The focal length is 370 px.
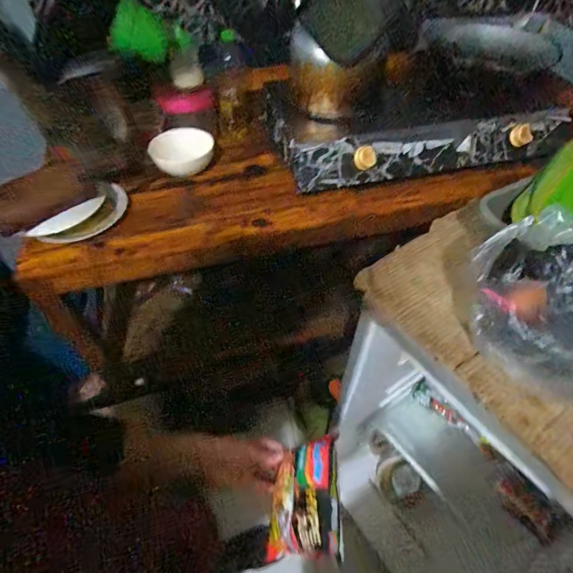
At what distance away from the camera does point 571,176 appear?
1.634 feet

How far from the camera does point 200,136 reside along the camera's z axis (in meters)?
0.906

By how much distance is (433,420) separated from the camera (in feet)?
3.634

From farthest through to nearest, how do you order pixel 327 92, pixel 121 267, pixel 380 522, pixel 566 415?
1. pixel 380 522
2. pixel 327 92
3. pixel 121 267
4. pixel 566 415

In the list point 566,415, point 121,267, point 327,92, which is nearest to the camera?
point 566,415

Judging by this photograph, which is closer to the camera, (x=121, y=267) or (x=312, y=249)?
(x=121, y=267)

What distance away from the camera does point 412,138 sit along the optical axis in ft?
2.770

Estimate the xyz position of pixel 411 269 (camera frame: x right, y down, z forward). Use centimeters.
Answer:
(18.1, -2.5, 53.2)

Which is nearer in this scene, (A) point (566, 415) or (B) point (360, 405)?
(A) point (566, 415)

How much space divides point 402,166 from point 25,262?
0.814 m

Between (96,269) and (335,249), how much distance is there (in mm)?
518

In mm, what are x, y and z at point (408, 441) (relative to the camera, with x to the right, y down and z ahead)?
(380, 484, 1146)

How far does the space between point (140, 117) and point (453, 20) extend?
1.085 m

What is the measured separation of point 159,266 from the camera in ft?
2.518

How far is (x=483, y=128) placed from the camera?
34.27 inches

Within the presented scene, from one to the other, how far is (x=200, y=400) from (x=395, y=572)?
0.713 meters

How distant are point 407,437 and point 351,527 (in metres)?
0.326

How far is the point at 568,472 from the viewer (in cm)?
36.2

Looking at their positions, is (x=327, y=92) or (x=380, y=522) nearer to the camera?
(x=327, y=92)

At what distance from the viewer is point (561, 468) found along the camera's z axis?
0.366 meters

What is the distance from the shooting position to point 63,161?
814 millimetres

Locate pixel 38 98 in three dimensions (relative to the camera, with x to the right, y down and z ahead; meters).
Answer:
(-0.456, -0.346, 0.676)

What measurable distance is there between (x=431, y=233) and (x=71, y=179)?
30.40 inches
